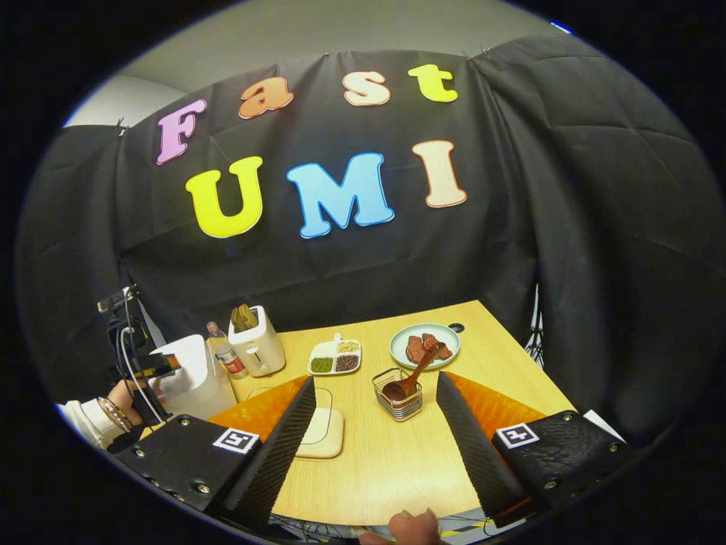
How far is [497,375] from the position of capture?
1.603 feet

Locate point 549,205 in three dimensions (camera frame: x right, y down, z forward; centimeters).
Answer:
(65.7, -27.6, 64.6)

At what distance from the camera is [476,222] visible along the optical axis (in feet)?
2.85

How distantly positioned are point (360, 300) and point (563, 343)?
845mm

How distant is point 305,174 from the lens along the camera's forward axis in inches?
31.13

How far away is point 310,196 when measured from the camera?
81.9cm

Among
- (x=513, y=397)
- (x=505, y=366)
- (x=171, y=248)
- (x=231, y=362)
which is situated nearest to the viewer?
(x=513, y=397)

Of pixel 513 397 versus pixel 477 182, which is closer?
pixel 513 397

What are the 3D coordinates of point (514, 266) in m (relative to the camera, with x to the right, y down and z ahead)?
(0.601, -0.028, 0.835)

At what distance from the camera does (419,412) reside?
44.5 cm

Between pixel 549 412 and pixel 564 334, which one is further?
pixel 564 334

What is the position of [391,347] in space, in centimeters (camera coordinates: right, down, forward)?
(8.0, 24.3, 66.9)

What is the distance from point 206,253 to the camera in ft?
2.67

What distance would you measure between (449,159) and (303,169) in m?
0.55

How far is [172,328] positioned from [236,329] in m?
0.54

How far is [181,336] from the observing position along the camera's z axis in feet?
2.80

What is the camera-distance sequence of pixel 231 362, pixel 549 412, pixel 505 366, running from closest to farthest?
pixel 549 412, pixel 505 366, pixel 231 362

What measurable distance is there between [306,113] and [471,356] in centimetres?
107.2

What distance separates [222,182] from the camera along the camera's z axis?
74.8cm

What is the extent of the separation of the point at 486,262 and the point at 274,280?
84.6cm

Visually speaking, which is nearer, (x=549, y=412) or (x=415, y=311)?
(x=549, y=412)

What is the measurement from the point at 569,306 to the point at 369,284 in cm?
78.3

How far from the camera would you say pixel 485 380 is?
488 mm
